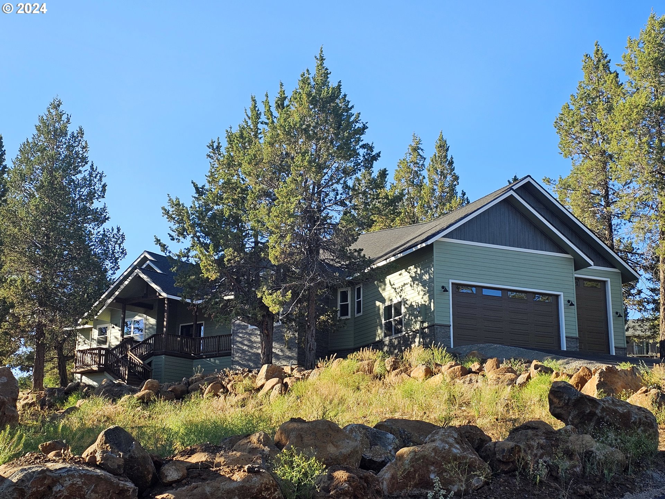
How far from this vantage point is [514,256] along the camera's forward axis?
21.2m

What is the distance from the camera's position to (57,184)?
28.4 metres

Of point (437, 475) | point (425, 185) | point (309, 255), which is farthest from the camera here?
point (425, 185)

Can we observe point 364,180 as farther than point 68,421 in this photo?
Yes

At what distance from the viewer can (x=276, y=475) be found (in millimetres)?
6539

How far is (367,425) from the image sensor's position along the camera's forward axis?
9883 millimetres

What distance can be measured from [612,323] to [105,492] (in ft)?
68.9

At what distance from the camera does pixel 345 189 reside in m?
19.7

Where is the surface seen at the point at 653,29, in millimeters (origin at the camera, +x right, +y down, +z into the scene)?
(13419, -9194, 27922)

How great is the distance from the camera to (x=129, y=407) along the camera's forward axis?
1430 centimetres

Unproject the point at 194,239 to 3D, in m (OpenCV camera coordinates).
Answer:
(-4.02, -0.28, 19.45)

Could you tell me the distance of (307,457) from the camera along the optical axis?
23.5 feet

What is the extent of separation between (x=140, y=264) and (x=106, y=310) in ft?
10.1

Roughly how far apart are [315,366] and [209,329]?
888cm

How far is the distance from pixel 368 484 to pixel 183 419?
627cm

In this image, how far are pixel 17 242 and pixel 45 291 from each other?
253cm

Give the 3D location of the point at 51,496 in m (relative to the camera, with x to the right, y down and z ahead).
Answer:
(-2.36, 2.07, 5.62)

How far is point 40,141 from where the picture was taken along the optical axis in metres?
29.7

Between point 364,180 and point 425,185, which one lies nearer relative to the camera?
point 364,180

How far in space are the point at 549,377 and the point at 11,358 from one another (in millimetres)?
23677

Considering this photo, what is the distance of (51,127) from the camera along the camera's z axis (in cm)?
2981

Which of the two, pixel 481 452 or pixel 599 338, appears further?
pixel 599 338

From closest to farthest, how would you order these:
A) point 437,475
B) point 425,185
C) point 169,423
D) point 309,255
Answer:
point 437,475
point 169,423
point 309,255
point 425,185
